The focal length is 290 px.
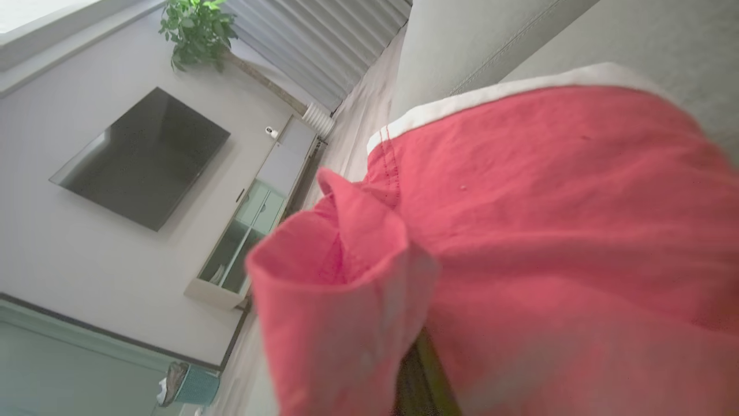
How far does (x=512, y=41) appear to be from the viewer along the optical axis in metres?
0.402

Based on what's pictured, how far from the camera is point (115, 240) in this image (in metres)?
1.911

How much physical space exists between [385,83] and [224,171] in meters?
1.660

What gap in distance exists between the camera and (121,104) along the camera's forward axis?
7.556ft

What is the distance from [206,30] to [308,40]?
1.149m

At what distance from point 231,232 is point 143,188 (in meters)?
0.732

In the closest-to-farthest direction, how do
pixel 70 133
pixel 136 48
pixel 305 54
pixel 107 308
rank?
1. pixel 107 308
2. pixel 70 133
3. pixel 136 48
4. pixel 305 54

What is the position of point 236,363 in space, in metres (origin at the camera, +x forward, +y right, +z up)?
(1.860, -0.881, -0.872)

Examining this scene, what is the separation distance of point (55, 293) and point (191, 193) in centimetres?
108.8

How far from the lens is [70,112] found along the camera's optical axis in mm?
2058

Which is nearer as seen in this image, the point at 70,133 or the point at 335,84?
the point at 70,133

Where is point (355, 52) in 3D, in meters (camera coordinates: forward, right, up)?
(3.423, -0.176, 2.162)

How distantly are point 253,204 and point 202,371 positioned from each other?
1.271 m

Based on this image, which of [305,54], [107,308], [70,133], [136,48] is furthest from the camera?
[305,54]

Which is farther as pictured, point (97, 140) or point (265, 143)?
point (265, 143)

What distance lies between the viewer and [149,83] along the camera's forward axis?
8.238 ft

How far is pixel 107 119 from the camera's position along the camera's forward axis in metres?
2.192

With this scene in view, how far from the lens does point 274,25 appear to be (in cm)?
329.3

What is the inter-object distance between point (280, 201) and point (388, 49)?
2.136 m

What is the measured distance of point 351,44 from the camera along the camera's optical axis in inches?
132.10

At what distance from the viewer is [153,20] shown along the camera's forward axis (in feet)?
9.048

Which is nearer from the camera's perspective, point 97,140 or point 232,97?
point 97,140

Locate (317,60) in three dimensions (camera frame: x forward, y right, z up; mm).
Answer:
(3552, -669, 2150)
